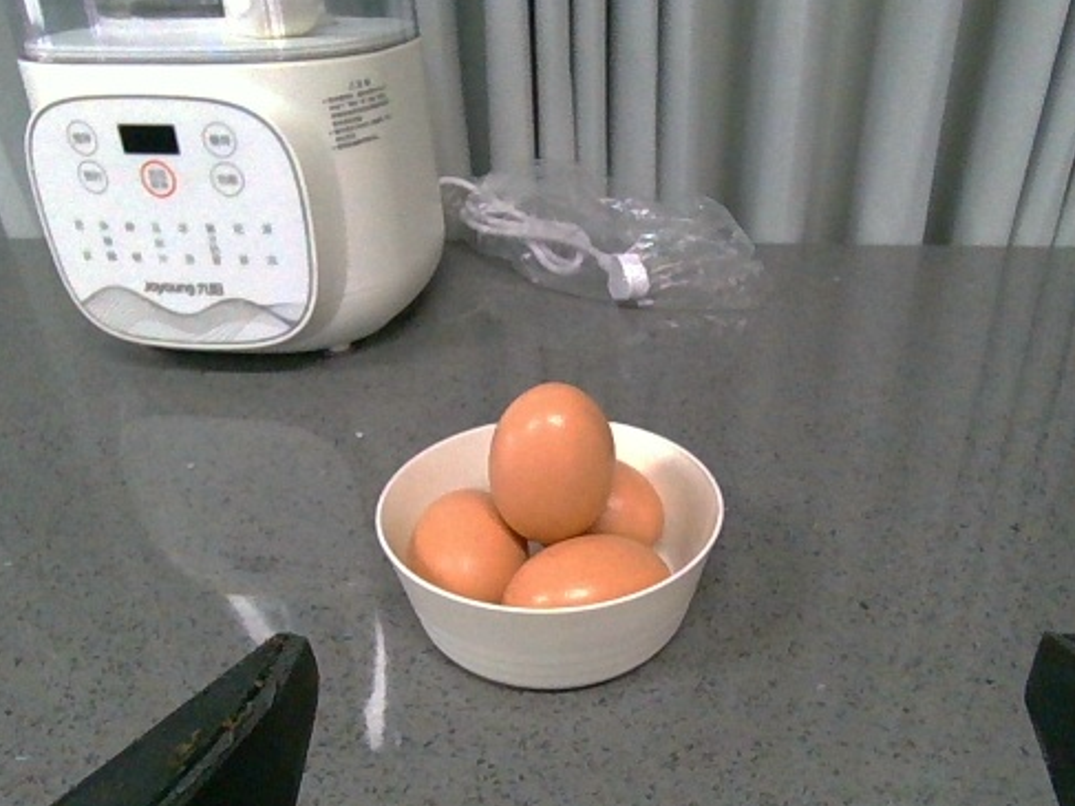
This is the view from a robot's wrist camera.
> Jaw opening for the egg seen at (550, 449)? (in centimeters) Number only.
4.1
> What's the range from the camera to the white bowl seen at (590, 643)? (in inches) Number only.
10.7
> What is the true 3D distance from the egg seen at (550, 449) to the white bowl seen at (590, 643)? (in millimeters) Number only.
62
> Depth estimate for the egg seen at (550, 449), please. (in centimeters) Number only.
27.8
